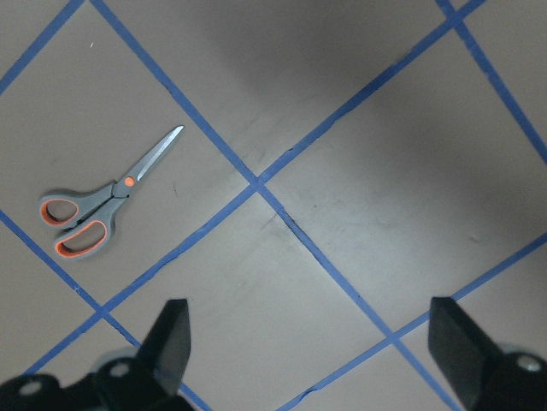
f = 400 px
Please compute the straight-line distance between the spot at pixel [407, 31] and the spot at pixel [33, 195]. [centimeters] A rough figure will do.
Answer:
40
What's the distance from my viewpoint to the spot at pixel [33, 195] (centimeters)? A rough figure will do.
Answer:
41
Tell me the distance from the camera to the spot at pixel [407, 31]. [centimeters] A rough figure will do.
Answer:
36
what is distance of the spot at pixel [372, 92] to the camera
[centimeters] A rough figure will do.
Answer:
37
